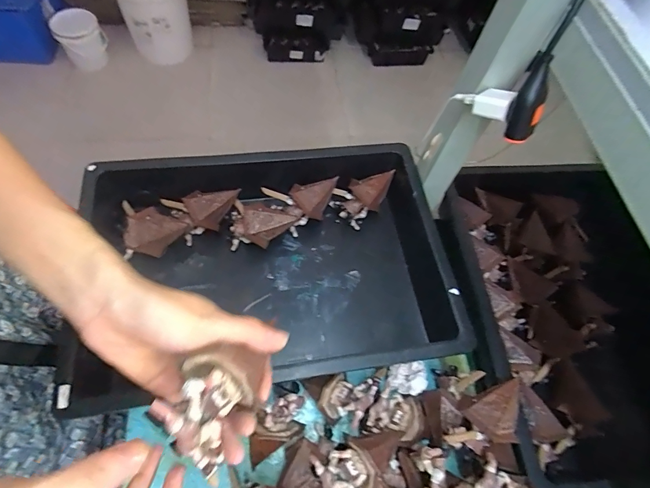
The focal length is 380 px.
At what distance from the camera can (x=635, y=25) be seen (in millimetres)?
290

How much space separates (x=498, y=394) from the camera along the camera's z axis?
1.374 feet

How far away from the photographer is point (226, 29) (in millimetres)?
1709

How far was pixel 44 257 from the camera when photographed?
24.2 cm

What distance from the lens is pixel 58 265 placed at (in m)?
0.241

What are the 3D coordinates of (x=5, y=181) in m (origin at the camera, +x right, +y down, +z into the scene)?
(-0.214, -0.042, 0.253)

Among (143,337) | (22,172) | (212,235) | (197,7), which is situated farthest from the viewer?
(197,7)

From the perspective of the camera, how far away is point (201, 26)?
1717 mm

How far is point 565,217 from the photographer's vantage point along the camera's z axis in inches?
24.45

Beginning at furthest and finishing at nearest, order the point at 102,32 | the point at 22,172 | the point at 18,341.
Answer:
the point at 102,32
the point at 18,341
the point at 22,172

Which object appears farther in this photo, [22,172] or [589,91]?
[589,91]

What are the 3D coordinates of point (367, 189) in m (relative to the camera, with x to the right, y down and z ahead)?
(0.064, -0.082, 0.565)

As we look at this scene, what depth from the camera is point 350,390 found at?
1.500ft

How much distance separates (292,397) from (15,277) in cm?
32.9

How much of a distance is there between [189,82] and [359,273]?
5.273 ft

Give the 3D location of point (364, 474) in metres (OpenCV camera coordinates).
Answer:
(0.041, 0.240, 0.392)

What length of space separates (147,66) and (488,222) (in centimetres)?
174.3

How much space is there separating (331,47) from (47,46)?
1151 mm

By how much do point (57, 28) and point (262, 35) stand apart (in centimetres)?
78.1

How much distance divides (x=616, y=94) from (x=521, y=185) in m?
0.354

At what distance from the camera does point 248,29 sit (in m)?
1.686

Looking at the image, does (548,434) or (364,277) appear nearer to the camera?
(548,434)

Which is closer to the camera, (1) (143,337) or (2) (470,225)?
(1) (143,337)
